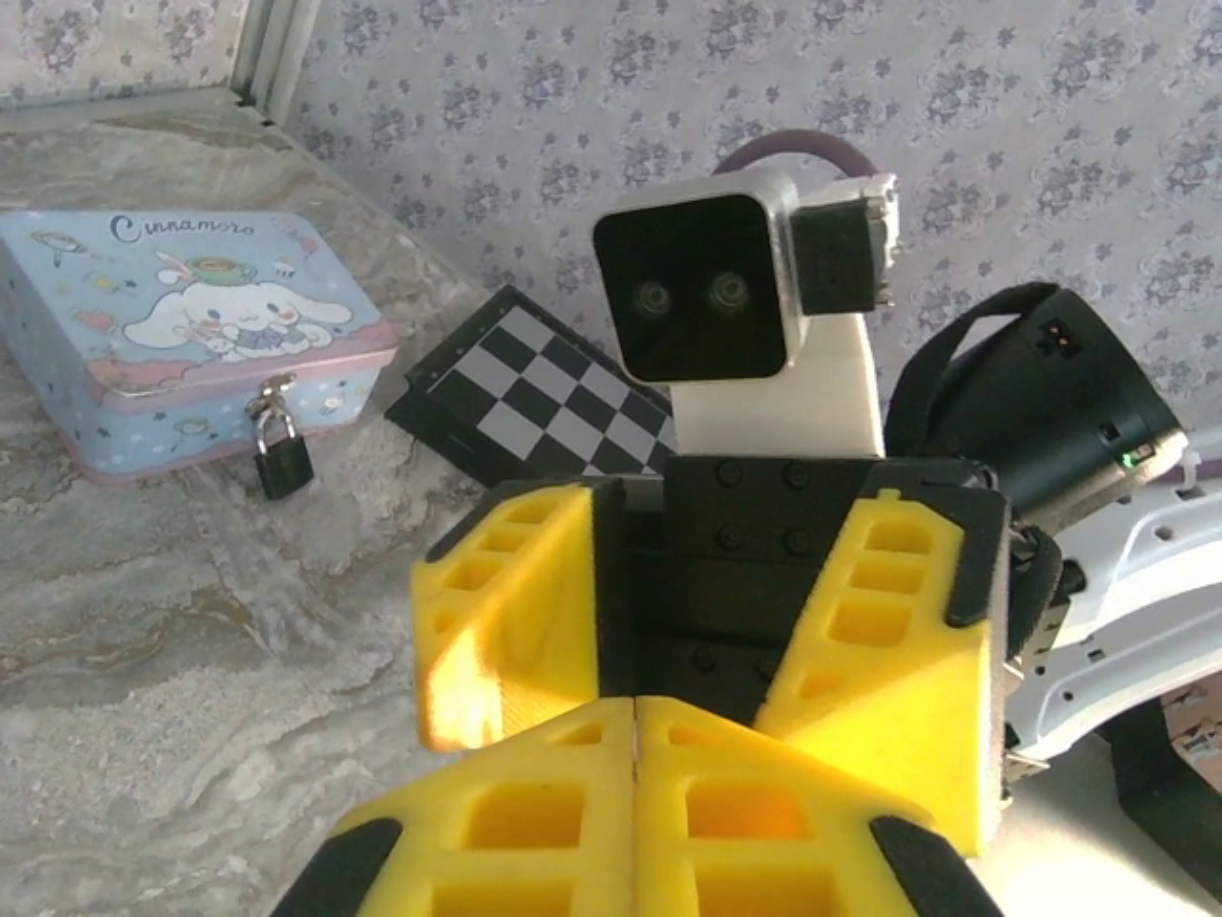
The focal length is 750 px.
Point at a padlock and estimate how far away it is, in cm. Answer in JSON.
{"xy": [281, 455], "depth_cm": 43.4}
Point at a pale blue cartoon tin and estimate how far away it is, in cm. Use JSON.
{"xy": [168, 321], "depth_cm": 38.5}
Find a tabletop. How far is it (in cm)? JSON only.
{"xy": [153, 631], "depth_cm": 35.7}
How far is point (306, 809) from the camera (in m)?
0.34
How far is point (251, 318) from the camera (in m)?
0.42
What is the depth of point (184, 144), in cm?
60.3
